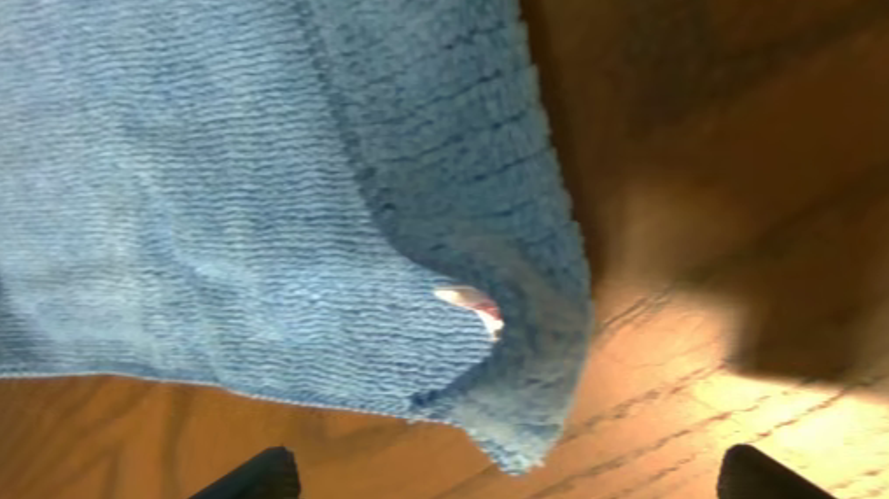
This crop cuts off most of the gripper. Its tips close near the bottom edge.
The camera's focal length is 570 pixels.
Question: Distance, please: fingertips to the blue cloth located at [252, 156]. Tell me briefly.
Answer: It's 9.8 cm.

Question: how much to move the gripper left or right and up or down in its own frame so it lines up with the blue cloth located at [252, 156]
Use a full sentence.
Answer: It's 6.0 cm left and 4.2 cm up in the gripper's frame.

